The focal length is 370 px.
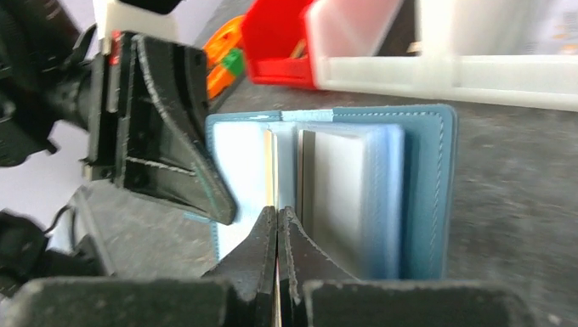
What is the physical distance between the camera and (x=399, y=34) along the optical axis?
34.8 cm

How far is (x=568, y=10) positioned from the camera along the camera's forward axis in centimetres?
24.7

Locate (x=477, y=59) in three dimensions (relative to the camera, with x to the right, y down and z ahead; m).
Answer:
(0.115, -0.064, 0.227)

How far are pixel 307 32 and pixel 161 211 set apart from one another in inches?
11.87

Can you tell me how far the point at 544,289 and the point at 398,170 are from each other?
0.128m

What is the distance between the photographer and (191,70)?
9.57 inches

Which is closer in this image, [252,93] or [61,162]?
[252,93]

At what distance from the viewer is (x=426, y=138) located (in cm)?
12.7

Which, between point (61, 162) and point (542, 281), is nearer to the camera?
point (542, 281)

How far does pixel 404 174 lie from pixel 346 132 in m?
0.026

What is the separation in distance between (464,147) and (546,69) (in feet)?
0.231

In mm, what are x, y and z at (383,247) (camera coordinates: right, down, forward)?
(33, 30, 129)

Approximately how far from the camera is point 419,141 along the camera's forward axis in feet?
0.424

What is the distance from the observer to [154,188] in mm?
240

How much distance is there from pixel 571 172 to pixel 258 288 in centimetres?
21.3

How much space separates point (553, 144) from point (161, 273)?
0.386 m

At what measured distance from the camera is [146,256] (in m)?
0.454

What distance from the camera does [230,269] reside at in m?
0.083

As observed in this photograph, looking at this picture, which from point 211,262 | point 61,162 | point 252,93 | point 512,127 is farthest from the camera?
point 61,162

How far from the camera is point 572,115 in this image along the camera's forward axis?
0.725 ft

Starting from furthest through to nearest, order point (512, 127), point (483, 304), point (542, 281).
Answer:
point (512, 127) → point (542, 281) → point (483, 304)

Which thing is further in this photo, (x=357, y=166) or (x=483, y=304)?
(x=357, y=166)

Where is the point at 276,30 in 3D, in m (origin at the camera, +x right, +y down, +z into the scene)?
(-0.015, -0.157, 0.435)
